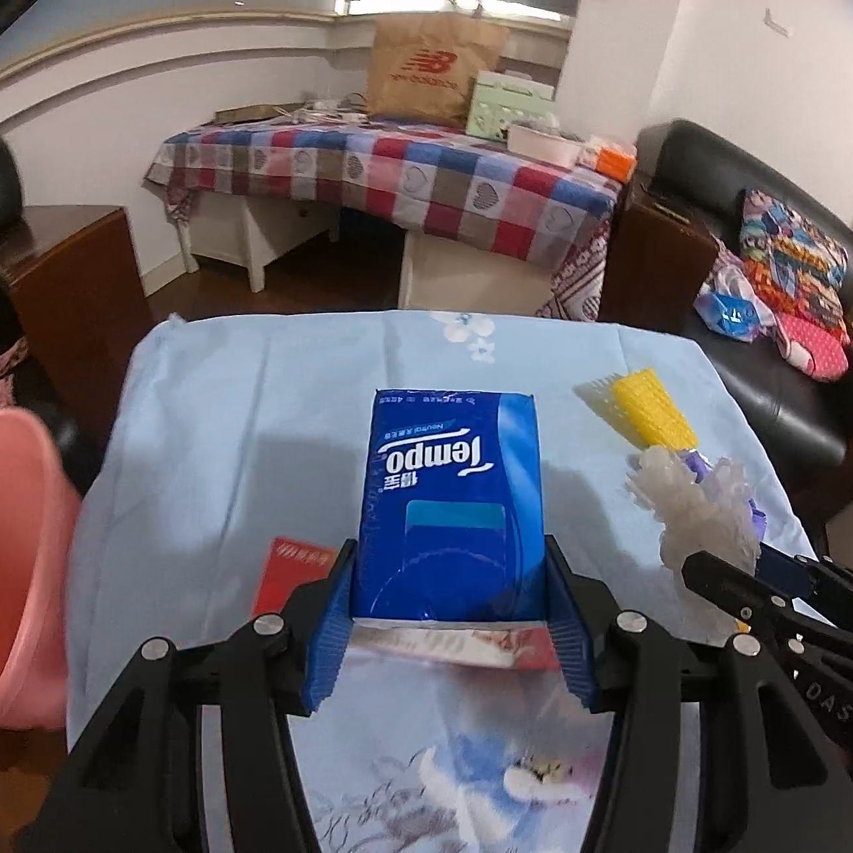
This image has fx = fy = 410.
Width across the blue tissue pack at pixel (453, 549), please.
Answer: 50 millimetres.
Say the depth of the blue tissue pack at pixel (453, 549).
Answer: 105 millimetres.
